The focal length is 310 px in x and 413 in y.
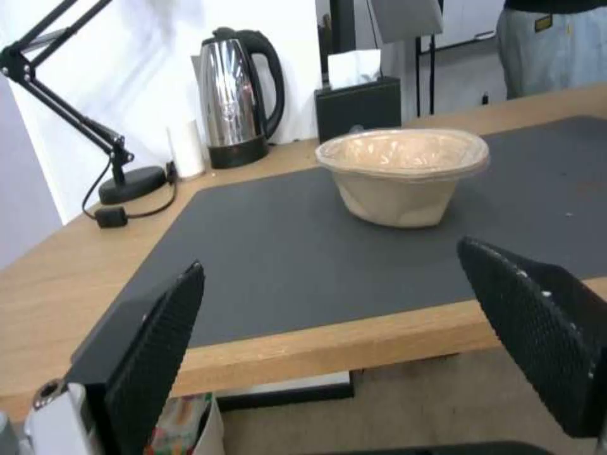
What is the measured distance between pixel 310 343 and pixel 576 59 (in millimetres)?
1270

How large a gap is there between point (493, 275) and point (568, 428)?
3.6 centimetres

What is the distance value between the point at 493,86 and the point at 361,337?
8.976ft

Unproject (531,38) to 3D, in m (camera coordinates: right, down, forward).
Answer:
(0.765, -0.502, 1.055)

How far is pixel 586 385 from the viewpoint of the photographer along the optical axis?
0.074 m

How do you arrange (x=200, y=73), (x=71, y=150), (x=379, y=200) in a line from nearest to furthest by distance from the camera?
1. (x=379, y=200)
2. (x=200, y=73)
3. (x=71, y=150)

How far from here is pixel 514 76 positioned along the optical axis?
115.0 centimetres

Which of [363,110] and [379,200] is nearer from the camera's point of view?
[379,200]

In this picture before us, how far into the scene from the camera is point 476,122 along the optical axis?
0.643 metres

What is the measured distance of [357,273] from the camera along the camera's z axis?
0.947ft

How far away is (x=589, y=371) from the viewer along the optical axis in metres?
0.073

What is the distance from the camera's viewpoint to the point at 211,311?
278 mm

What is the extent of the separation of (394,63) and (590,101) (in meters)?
1.812

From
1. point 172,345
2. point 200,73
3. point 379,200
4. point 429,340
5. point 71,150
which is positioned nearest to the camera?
point 172,345

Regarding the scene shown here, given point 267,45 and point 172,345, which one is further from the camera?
point 267,45

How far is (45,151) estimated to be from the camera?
823 mm

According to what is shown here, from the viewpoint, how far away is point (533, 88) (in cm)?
109.6

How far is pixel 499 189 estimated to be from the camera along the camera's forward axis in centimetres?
36.8

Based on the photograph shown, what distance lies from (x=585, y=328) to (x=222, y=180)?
59.7 centimetres

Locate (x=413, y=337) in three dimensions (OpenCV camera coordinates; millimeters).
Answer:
(76, 54, 220)

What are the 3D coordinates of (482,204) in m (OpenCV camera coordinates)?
(0.197, -0.025, 0.347)

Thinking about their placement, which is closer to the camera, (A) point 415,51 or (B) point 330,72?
(B) point 330,72

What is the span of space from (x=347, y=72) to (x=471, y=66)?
213.6 centimetres
